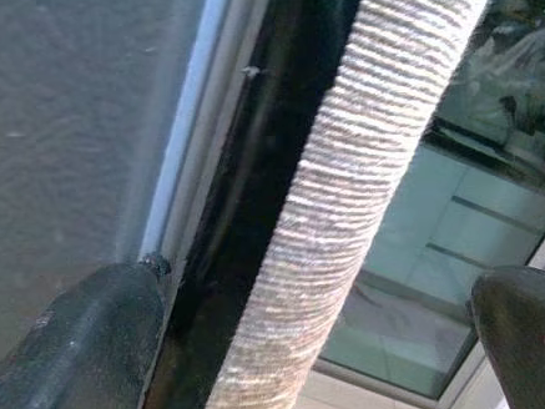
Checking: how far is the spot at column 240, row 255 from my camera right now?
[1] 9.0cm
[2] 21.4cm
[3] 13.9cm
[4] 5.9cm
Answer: 1
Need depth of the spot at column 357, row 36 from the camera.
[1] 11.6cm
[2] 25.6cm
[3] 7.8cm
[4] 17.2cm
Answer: 3
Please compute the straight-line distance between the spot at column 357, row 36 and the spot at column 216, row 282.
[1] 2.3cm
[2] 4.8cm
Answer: 2
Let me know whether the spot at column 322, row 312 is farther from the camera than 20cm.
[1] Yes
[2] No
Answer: 2
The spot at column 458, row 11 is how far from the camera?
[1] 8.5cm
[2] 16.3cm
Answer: 1
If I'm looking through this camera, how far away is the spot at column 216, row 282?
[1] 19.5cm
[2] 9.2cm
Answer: 2
